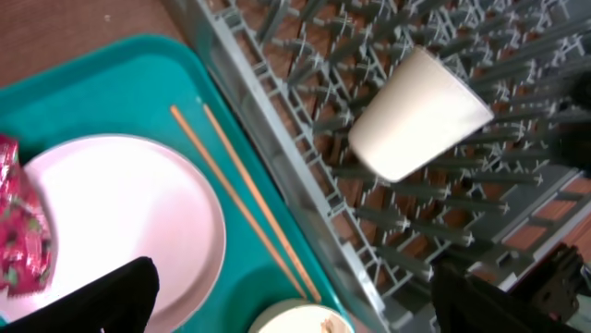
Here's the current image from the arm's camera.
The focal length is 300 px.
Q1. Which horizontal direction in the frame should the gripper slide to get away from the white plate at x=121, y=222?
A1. right

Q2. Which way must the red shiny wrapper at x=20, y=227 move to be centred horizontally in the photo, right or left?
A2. right

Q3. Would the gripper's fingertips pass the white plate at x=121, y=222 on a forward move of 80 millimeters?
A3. no

